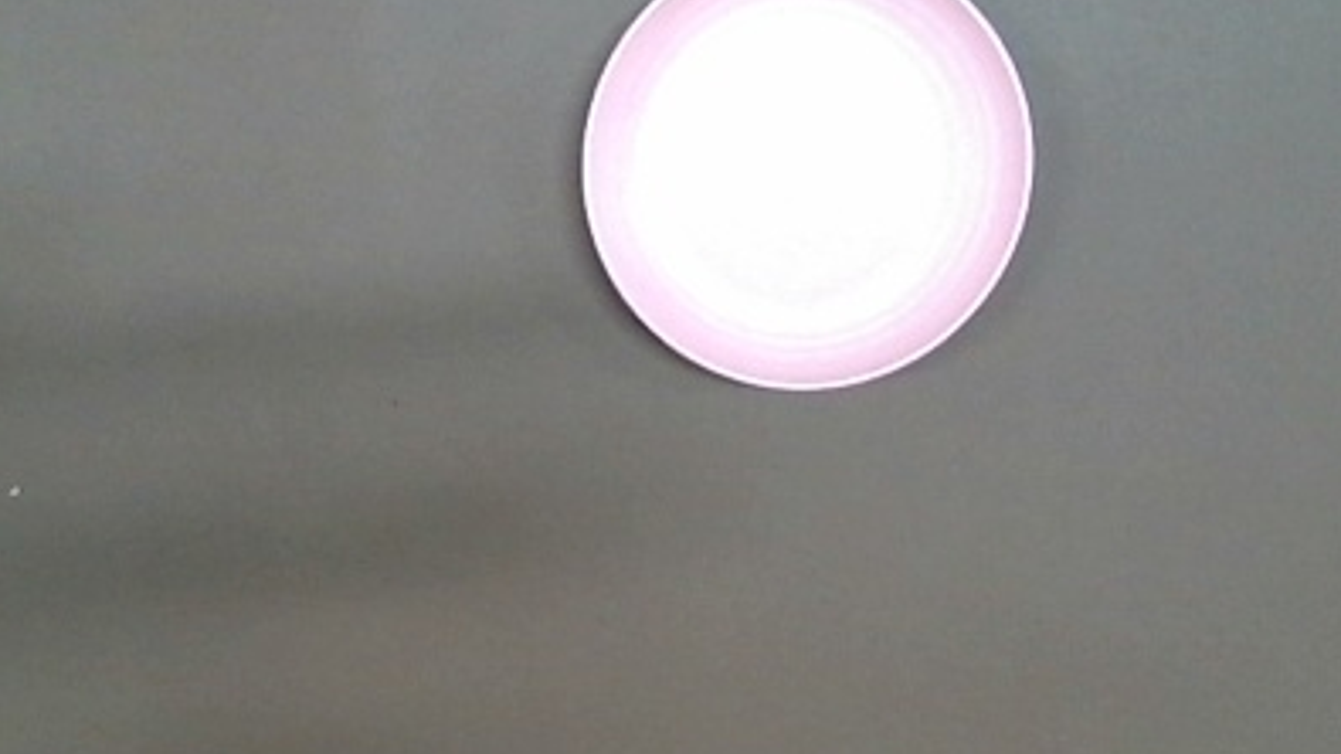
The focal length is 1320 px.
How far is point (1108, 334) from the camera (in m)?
0.604
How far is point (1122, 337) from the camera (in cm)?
60.4
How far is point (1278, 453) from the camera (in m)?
0.613
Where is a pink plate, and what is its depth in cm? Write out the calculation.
Pixel: (806, 140)
Edge pixels: (585, 163), (1030, 163)
Size in pixels = 1030 − 585 = 445 px
Actual size ≈ 19.5 cm
Depth = focal length × actual size / size in pixels = 1320 × 19.5 / 445 = 57.8 cm
